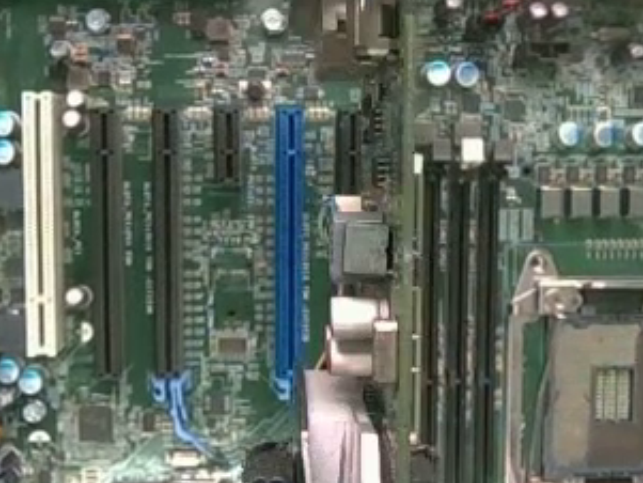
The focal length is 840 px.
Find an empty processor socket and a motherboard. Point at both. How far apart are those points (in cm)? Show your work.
Empty processor socket: at (614, 392), depth ≈ 29.9 cm
Motherboard: at (231, 244), depth ≈ 28.7 cm
Difference in the image plane ≈ 14.5 cm
Depth difference = 29.9 − 28.7 = 1.2 cm
Distance = √(difference in the image plane² + depth difference²) = √(14.5² + 1.2²) = 14.5 cm
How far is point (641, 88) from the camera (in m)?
0.291
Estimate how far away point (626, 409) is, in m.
0.299
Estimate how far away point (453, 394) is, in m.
0.293
